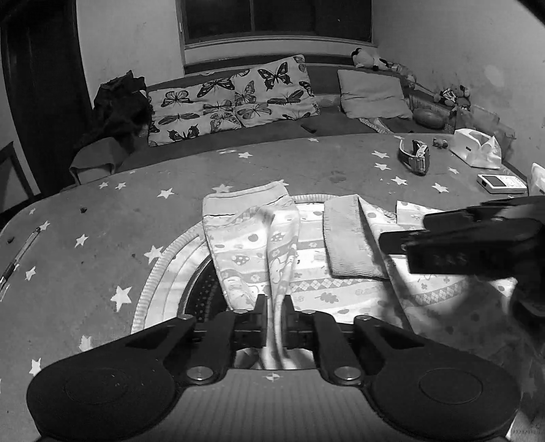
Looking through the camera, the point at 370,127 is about 147 cm away.
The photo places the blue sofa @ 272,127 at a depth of 148 cm.
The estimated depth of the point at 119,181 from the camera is 38 cm.
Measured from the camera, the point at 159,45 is 129 cm away.
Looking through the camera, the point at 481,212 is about 15 cm away.
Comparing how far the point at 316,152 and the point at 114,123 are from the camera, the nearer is the point at 316,152.
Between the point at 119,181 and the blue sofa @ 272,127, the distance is 128 cm.
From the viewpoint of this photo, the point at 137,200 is 33 cm away.
